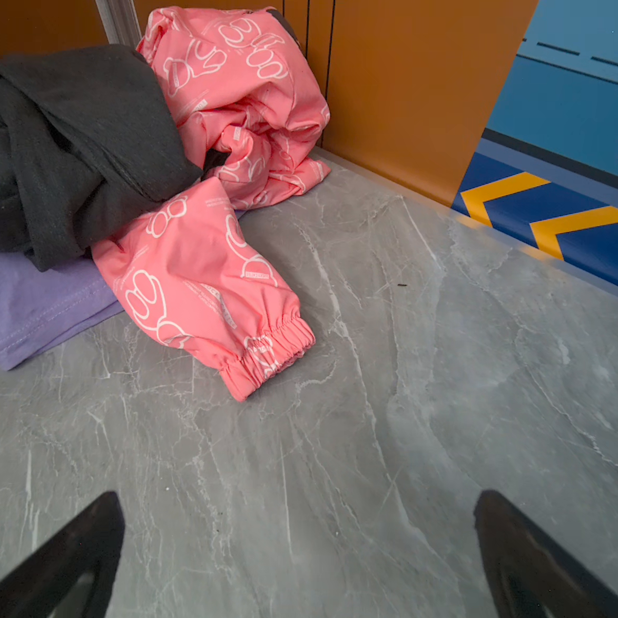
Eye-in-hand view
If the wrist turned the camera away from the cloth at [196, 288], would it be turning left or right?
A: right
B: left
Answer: A
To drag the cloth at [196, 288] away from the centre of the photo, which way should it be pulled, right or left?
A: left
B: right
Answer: A
